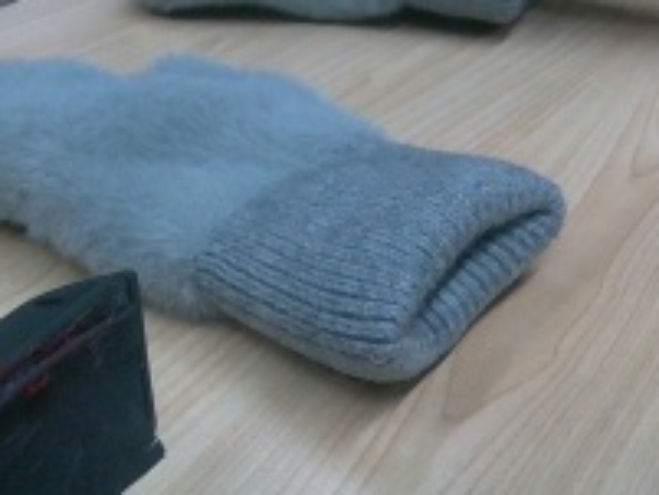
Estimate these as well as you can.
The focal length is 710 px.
* **pixel column 519, row 240 distance from lens:** 7 inches
* **pixel column 496, row 113 camera distance:** 11 inches
* **deeper of pixel column 332, row 381 and pixel column 283, row 1:** pixel column 283, row 1
* **lens-to-pixel column 555, row 349 distance:** 7 inches
* **pixel column 513, row 404 depth estimate:** 6 inches
* **viewer distance to pixel column 195, row 460:** 6 inches
* **dist pixel column 555, row 349 to pixel column 332, row 381:** 2 inches
